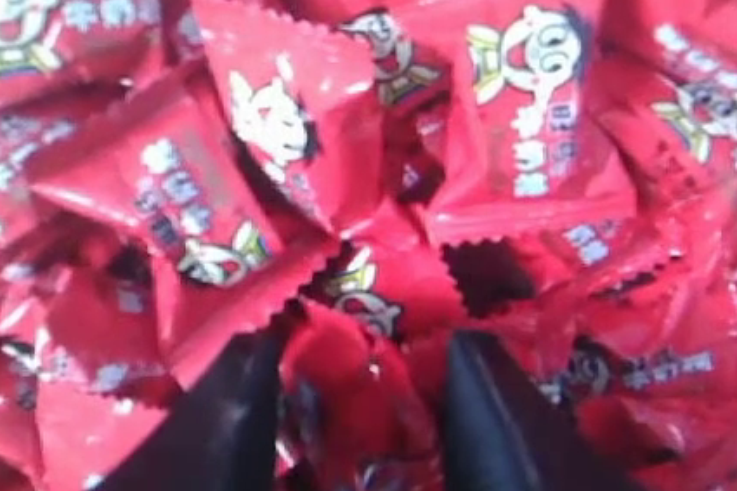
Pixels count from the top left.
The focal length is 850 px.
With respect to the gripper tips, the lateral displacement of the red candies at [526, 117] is 2 cm to the right.
